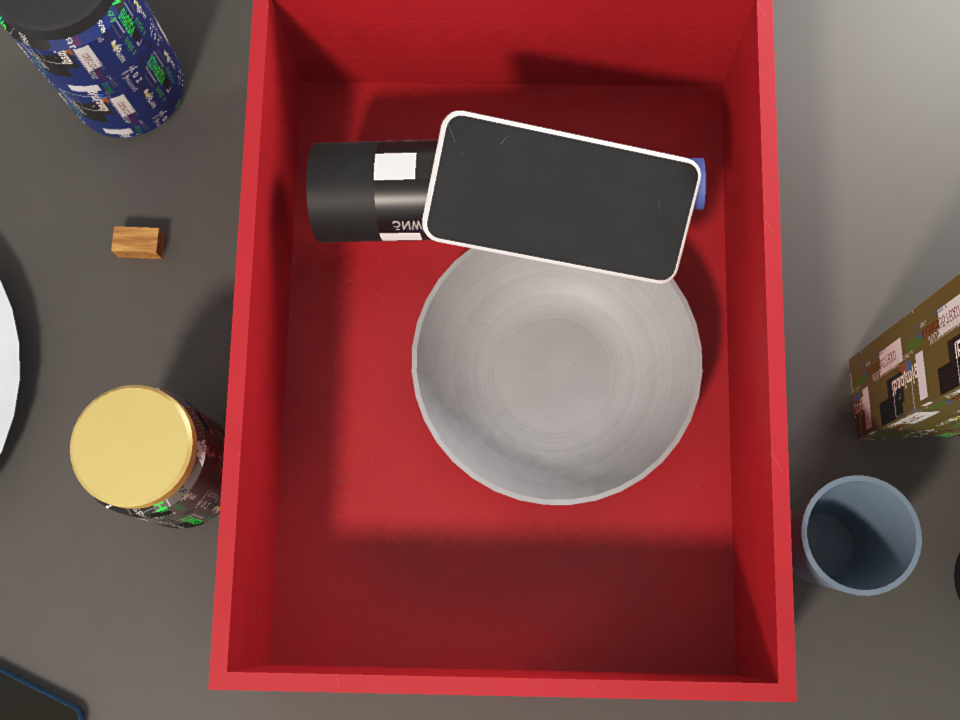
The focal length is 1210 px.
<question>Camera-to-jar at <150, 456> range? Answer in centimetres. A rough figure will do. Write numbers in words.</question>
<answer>sixty-five centimetres</answer>
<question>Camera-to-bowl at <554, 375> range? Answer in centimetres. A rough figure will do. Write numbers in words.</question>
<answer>seventy-seven centimetres</answer>
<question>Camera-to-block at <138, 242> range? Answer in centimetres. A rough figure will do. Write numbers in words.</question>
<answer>seventy-nine centimetres</answer>
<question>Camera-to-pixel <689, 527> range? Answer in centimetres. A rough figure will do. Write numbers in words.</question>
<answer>seventy-five centimetres</answer>
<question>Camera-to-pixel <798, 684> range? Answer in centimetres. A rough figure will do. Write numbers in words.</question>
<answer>seventy-three centimetres</answer>
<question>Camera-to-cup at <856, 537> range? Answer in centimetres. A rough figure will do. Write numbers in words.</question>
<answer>seventy-four centimetres</answer>
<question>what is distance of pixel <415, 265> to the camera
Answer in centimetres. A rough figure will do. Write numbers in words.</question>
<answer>seventy-nine centimetres</answer>
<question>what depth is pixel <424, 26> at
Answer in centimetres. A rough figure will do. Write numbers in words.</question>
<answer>seventy-four centimetres</answer>
